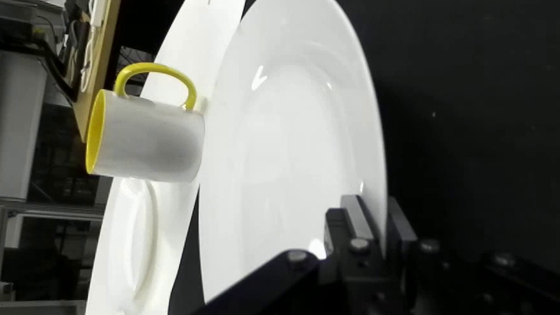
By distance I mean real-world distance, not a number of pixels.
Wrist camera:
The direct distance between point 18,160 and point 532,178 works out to 411 centimeters.
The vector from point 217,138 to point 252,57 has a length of 7 centimeters.
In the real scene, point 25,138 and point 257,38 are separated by 392 centimeters, point to point.
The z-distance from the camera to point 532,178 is 16 centimeters.
